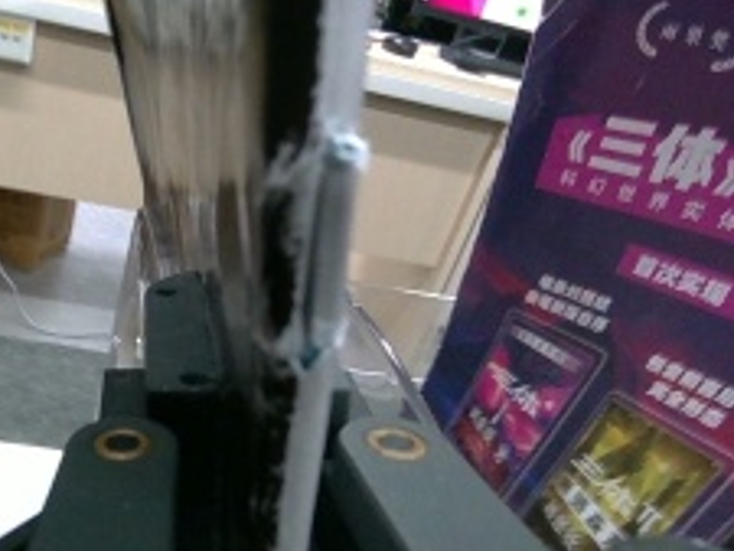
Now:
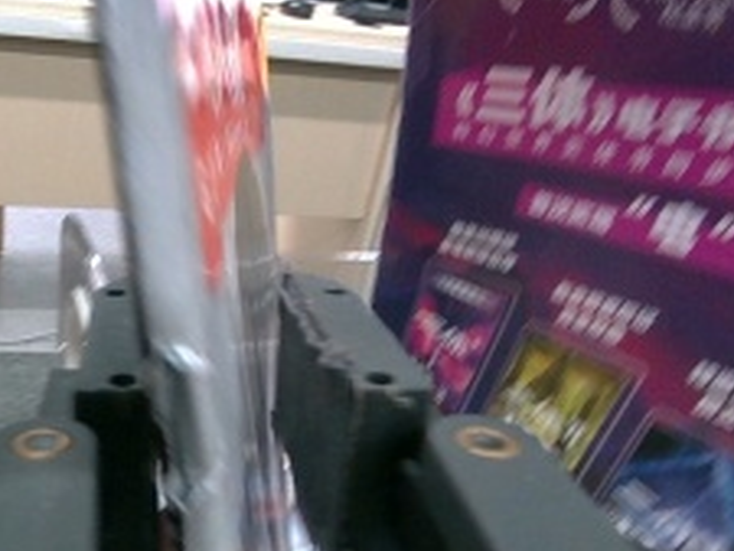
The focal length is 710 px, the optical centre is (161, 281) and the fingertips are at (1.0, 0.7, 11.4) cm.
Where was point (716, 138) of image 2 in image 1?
out of view
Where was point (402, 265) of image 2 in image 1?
[481, 311]
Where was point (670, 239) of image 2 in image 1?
out of view
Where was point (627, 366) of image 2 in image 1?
[723, 454]
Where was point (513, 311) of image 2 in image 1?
[597, 376]
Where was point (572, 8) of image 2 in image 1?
[715, 61]
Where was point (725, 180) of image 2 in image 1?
out of view
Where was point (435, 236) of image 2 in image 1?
[521, 286]
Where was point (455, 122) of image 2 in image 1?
[563, 167]
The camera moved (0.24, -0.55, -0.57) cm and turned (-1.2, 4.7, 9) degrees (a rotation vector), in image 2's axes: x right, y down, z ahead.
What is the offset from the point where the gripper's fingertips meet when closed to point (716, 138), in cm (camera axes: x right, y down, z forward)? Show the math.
In image 1: out of view, so can't triangulate
Depth ≈ 17.2 cm
Right of the camera ≈ 13.6 cm
Down from the camera ≈ -3.5 cm
From the fingertips = (right, down, depth) - fingertips = (13.6, -3.5, 17.2) - (1.0, 0.7, 11.4) = (12.6, -4.2, 5.8) cm
Is that point where the fingertips would close? no
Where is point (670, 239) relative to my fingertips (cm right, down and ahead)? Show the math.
In image 1: out of view, so can't triangulate
Depth ≈ 18.3 cm
Right of the camera ≈ 13.3 cm
Down from the camera ≈ -1.1 cm
From the fingertips = (right, down, depth) - fingertips = (13.3, -1.1, 18.3) - (1.0, 0.7, 11.4) = (12.3, -1.8, 6.9) cm
Is that point where the fingertips would close? no
